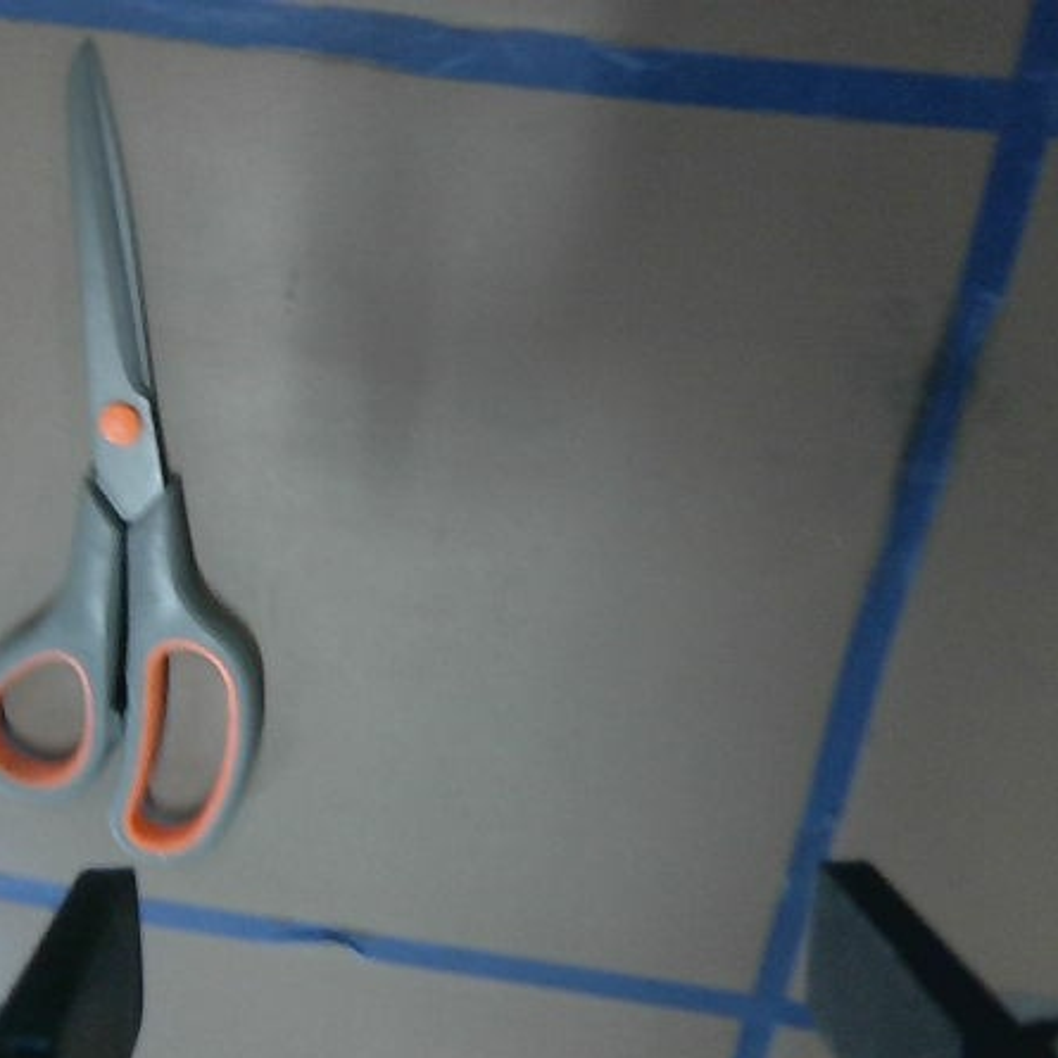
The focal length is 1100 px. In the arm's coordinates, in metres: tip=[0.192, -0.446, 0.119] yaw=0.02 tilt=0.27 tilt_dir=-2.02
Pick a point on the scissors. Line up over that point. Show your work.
Scissors: pixel (134, 607)
Where the gripper would land: (492, 628)
Error right in the picture ≈ -0.091 m
Error up in the picture ≈ 0.006 m
Picture right, in the arm's axes = (cos(yaw), sin(yaw)) = (cos(0.02), sin(0.02)) = (1.000, 0.020)
Picture up, in the arm's axes = (-sin(yaw), cos(yaw)) = (-0.020, 1.000)
Move = error right · picture right + error up · picture up = -0.091 · (1.000, 0.020) + 0.006 · (-0.020, 1.000) = (-0.091, 0.004) m
Target = tip + move = (0.192, -0.446) + (-0.091, 0.004) = (0.101, -0.442) m
Distance to move = √((-0.091)² + 0.004²) = 0.091 m
Lined up to begin with (within 0.02 m)? 0.091 ≥ 0.02, so no
